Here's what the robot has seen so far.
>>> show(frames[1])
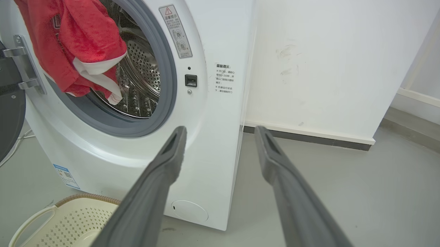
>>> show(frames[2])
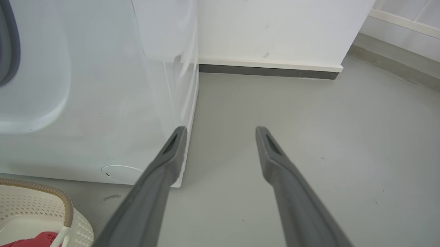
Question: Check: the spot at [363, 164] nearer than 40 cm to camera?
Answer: No.

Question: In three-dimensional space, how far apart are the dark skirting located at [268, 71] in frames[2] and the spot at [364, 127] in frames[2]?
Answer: 45.4 cm.

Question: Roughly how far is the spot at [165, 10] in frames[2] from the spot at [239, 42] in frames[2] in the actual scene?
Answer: 55.9 cm.

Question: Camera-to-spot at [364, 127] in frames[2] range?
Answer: 65.8 cm.

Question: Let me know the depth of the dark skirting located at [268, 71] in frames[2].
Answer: 83.4 cm.

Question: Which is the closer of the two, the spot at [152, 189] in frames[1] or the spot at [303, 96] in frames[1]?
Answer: The spot at [152, 189] in frames[1].

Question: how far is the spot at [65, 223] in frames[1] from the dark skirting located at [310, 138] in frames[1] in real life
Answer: 105.8 cm.

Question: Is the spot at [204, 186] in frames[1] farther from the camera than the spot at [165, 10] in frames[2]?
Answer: Yes.

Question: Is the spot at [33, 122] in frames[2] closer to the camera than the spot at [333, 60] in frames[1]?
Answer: Yes.

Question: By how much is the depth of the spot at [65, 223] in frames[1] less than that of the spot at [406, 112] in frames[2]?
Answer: 28.3 cm.

